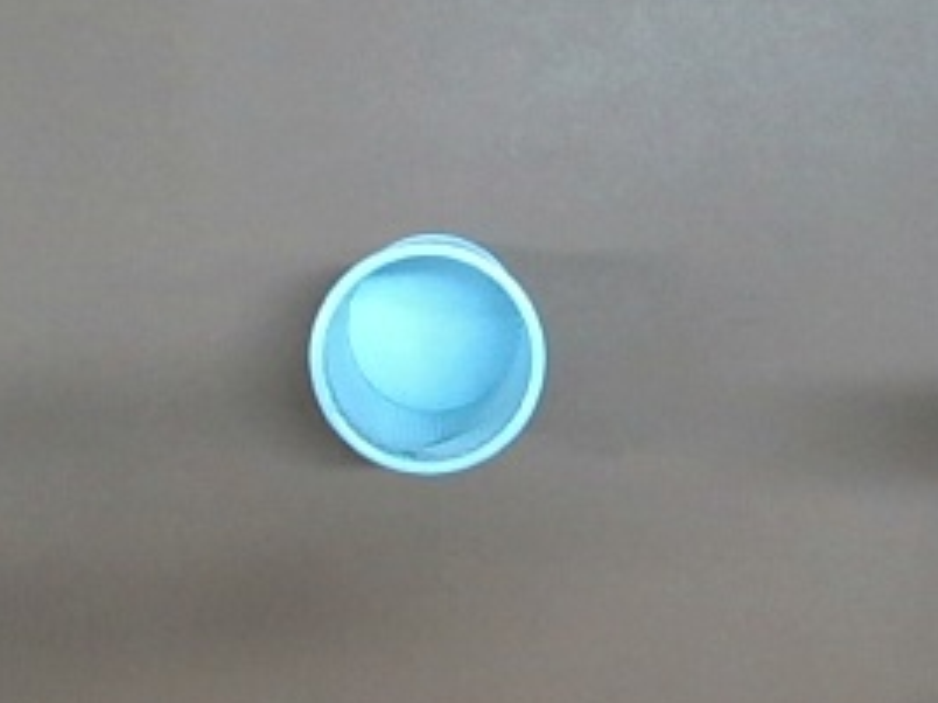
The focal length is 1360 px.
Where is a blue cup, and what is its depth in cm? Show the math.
Pixel: (425, 354)
Endpoints: (345, 439), (508, 276)
Apparent span = √((508 − 345)² + (439 − 276)²) = 231 px
Physical span ≈ 10.3 cm
Depth = focal length × physical span ÷ apparent span = 1360 × 10.3 ÷ 231 = 60.6 cm
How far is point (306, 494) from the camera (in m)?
0.627
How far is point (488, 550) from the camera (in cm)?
63.0
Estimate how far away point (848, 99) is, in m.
0.589
